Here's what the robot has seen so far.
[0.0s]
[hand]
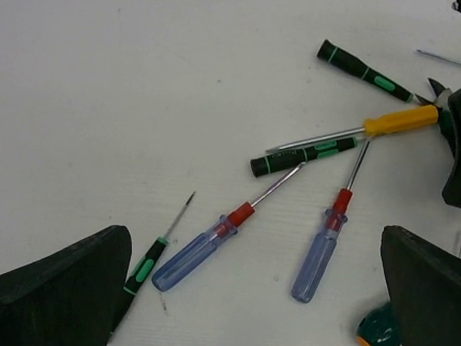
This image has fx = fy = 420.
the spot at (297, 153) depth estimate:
362 millimeters.
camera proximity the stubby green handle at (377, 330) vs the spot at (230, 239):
The stubby green handle at (377, 330).
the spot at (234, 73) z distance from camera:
397 millimeters.
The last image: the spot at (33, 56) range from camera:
413 millimeters.
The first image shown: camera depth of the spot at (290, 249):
356 millimeters.
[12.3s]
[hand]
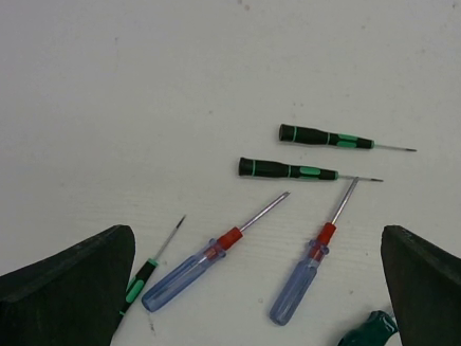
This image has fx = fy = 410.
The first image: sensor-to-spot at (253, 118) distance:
386 millimeters.
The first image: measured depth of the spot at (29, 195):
381 millimeters.
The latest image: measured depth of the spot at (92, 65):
425 millimeters.
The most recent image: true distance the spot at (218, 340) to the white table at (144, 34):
308 millimeters.
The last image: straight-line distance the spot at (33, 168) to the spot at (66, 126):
49 millimeters.
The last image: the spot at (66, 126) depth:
405 millimeters.
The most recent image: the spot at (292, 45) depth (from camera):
445 millimeters.
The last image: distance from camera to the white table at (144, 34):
438 millimeters.
